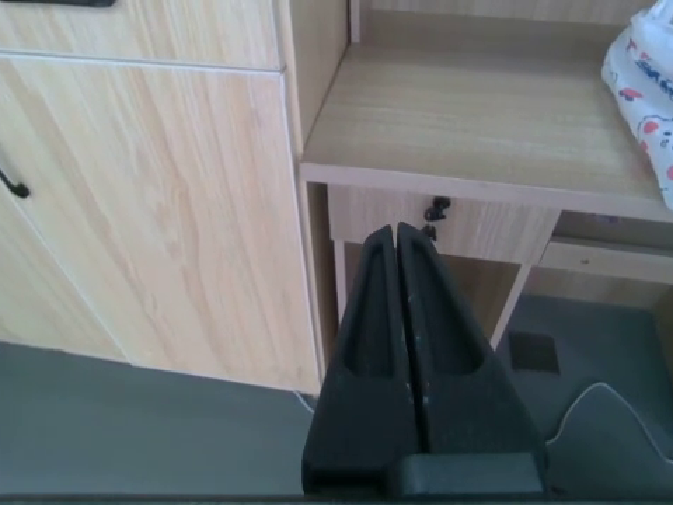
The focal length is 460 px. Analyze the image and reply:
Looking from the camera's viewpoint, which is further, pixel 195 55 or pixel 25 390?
pixel 25 390

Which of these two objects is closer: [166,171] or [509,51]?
[166,171]

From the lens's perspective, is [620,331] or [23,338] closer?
[23,338]

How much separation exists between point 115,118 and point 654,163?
0.644m

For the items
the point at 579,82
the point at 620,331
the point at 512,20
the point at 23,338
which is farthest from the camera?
the point at 620,331

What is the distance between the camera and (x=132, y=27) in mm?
483

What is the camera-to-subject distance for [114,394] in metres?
1.097

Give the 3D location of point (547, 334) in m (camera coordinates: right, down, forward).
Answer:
(0.564, 0.221, 1.194)

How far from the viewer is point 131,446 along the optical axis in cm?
102.2

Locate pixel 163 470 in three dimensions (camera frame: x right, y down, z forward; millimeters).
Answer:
(-375, 476, 989)

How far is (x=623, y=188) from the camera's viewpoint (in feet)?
1.751

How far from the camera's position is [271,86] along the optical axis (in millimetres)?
505

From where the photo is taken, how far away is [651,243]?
23.97 inches

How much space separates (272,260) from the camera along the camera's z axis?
71.6 centimetres

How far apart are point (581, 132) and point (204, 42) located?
48.5 cm

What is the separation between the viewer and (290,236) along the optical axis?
67.0cm

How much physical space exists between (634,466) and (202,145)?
110.7cm

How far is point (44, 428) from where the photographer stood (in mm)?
1050

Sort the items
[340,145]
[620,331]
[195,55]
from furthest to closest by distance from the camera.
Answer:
1. [620,331]
2. [340,145]
3. [195,55]

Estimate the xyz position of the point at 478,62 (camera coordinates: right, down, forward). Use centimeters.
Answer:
(22.8, -30.2, 72.6)

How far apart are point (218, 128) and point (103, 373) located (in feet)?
2.783

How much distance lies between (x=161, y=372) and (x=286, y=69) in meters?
0.840

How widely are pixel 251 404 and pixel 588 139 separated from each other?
34.77 inches
